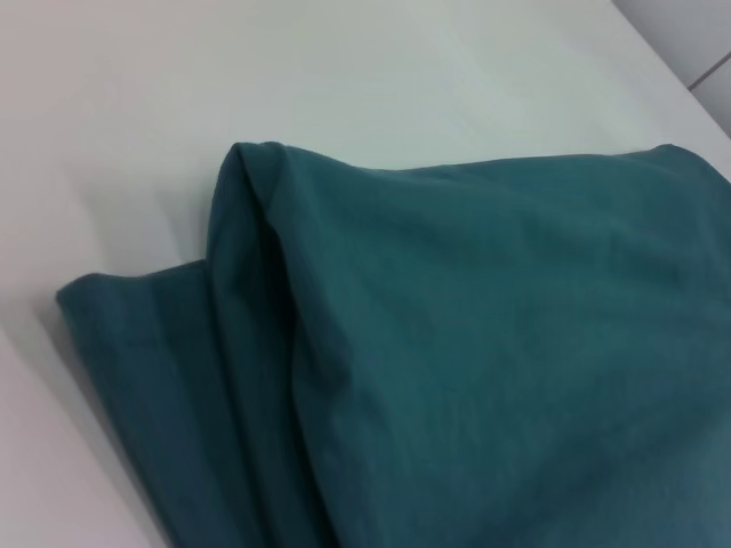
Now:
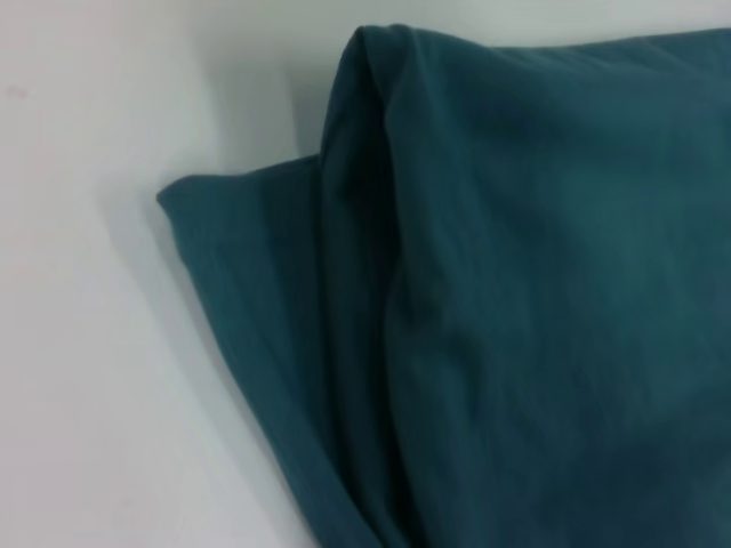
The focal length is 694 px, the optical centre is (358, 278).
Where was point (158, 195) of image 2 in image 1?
[58, 293]
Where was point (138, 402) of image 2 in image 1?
[51, 505]
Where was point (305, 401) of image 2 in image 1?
[225, 487]
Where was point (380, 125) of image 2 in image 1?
[263, 224]
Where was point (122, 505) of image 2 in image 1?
out of view
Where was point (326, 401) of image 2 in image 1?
[245, 485]
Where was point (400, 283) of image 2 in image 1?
[304, 356]
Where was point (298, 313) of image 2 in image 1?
[205, 402]
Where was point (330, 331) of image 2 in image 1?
[239, 416]
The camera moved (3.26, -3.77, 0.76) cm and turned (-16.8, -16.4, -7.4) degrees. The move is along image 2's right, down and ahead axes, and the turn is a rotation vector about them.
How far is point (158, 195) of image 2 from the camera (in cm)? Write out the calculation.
Match in image 1: (58, 293)
Lens distortion: small
Without the rotation = (58, 293) rotated by (16.8, 16.4, 7.4) degrees = (280, 65)
Disparity in y = 65 - 195 = -130 px
Pixels from centre = 65 - 278 = -213 px
Depth = (focal length * move down - pixels from centre * move ahead) / disparity = (694 * (-3.77) - (-213) * 0.76) / (-130) = (-2616.38 - (-161.88)) / (-130) = -2454.5 / (-130) = 18.9 cm
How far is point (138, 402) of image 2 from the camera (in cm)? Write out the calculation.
Match in image 1: (51, 505)
Lens distortion: small
Without the rotation = (51, 505) rotated by (16.8, 16.4, 7.4) degrees = (265, 260)
Disparity in y = 260 - 402 = -142 px
Pixels from centre = 260 - 278 = -18 px
Depth = (focal length * move down - pixels from centre * move ahead) / disparity = (694 * (-3.77) - (-18) * 0.76) / (-142) = (-2616.38 - (-13.68)) / (-142) = -2602.7 / (-142) = 18.3 cm
